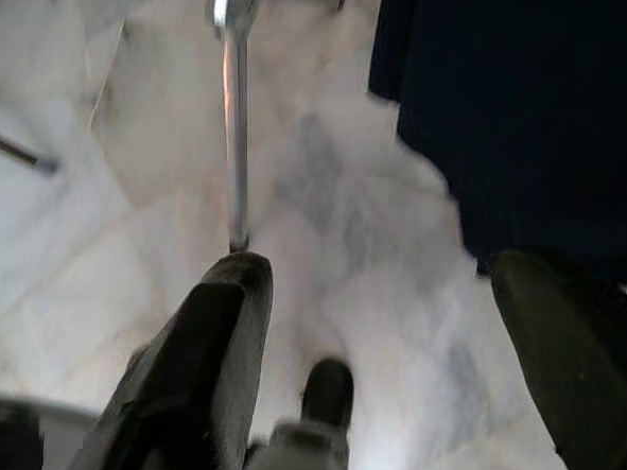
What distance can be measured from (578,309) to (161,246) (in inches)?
26.83

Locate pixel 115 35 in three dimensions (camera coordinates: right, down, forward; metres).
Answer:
(-0.362, -0.364, 0.767)

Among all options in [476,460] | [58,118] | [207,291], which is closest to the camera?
[207,291]

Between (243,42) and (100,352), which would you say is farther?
(100,352)

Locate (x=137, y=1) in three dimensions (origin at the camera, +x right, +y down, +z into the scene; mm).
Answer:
(-323, -428, 767)

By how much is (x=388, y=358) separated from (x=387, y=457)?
14.2 cm

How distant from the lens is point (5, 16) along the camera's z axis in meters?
0.82

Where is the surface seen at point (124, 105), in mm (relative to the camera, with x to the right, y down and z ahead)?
(-328, -225, 734)

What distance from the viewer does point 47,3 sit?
80.6cm

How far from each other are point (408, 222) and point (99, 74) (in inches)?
23.84

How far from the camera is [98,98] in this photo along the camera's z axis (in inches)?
29.48

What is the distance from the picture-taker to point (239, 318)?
0.226 ft

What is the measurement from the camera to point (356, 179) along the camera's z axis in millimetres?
673

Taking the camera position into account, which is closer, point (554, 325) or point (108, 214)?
point (554, 325)

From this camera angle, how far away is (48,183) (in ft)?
2.38

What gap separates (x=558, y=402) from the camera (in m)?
0.07

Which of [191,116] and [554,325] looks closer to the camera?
[554,325]

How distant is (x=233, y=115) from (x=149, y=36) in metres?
0.41

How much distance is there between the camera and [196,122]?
0.70 metres

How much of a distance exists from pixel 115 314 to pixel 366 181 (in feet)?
1.48

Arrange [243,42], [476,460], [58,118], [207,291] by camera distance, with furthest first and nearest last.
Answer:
[58,118], [476,460], [243,42], [207,291]

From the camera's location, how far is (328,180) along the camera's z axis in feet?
2.22

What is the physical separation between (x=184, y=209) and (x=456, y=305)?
452mm
